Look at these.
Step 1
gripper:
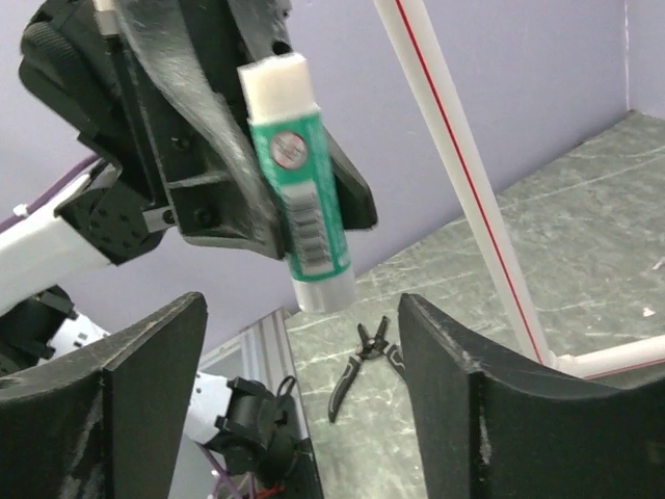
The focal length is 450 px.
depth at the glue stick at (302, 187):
4.9in
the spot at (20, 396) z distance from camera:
2.5in
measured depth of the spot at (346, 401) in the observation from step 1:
24.7in
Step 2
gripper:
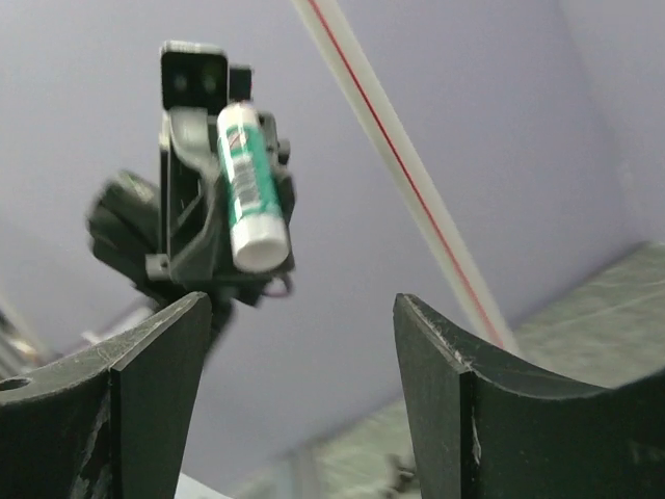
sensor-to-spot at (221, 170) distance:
7.2in
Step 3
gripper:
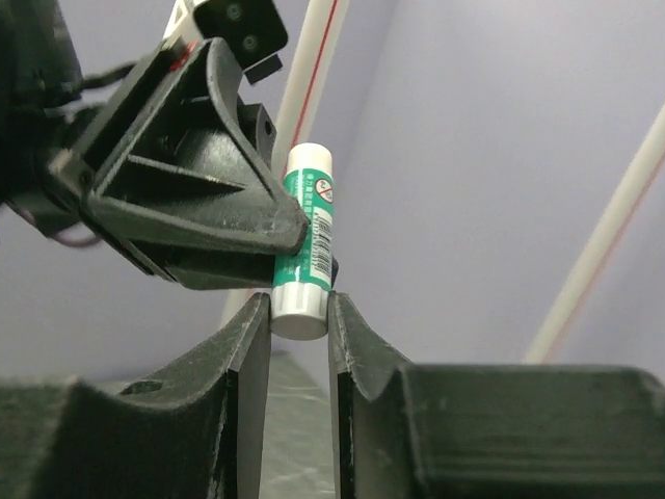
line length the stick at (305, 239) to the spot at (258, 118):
4.2in
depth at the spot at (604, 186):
22.5in
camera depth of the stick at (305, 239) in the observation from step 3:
5.9in
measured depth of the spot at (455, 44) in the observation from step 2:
27.7in
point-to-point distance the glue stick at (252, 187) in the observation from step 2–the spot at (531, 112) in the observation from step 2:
28.0in
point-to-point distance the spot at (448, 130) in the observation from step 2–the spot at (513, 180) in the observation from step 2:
5.9in
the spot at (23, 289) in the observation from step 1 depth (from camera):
14.3in
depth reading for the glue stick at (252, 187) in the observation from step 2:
6.9in
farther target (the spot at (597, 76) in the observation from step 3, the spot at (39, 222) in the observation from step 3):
the spot at (597, 76) in the observation from step 3
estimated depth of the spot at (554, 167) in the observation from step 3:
24.2in
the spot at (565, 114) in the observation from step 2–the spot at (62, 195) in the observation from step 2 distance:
32.7in
